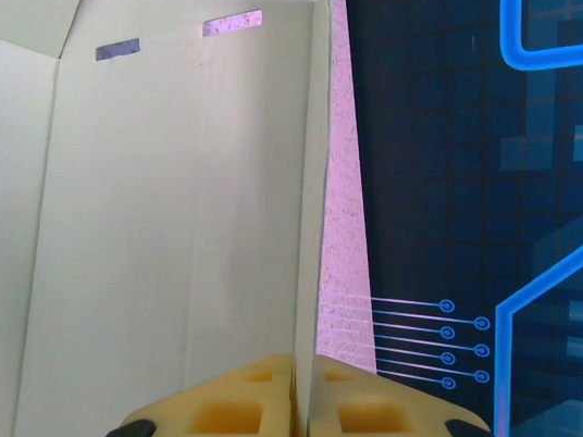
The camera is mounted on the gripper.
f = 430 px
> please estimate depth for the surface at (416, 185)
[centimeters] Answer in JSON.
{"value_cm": 48.1}
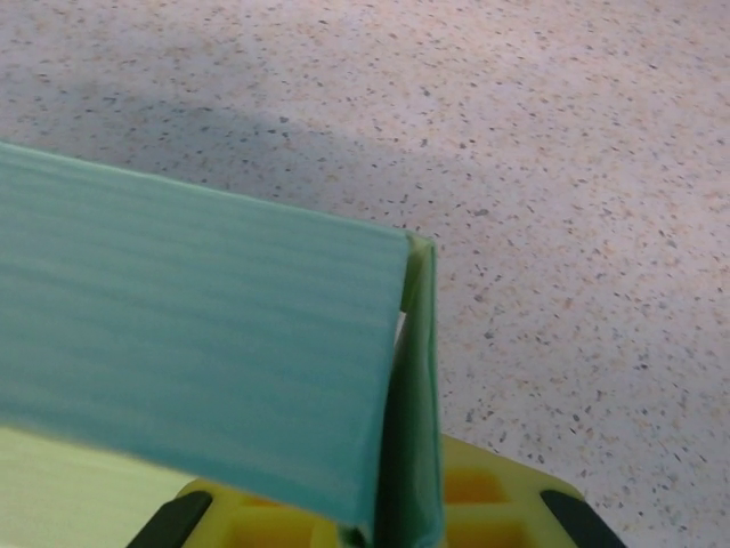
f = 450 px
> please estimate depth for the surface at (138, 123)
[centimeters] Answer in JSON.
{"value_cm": 21.3}
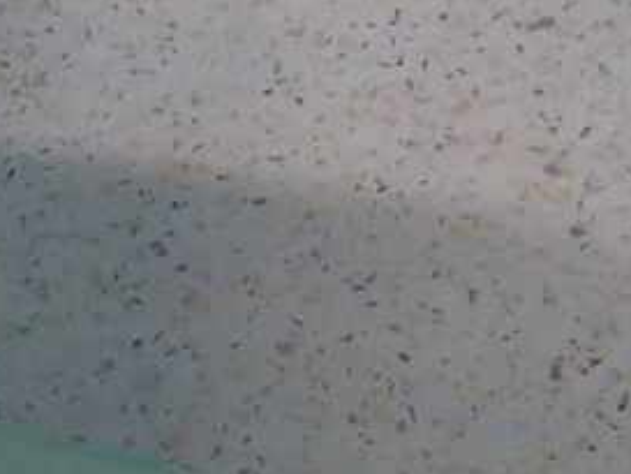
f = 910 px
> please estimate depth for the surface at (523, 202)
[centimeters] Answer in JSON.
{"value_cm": 23.8}
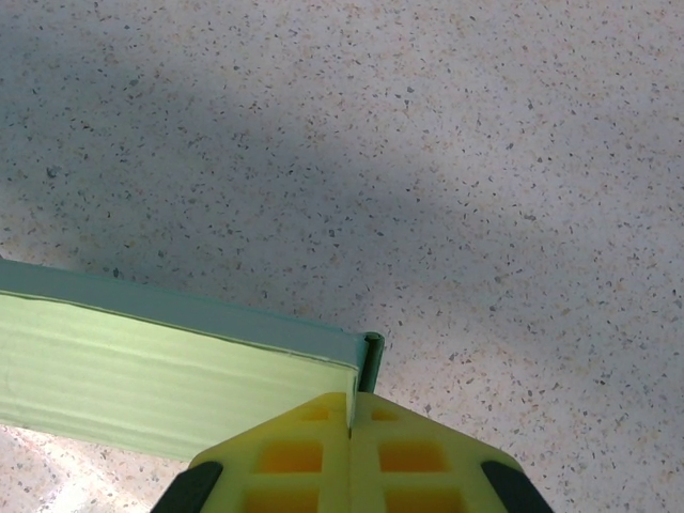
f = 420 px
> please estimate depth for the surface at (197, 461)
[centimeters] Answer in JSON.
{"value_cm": 6.5}
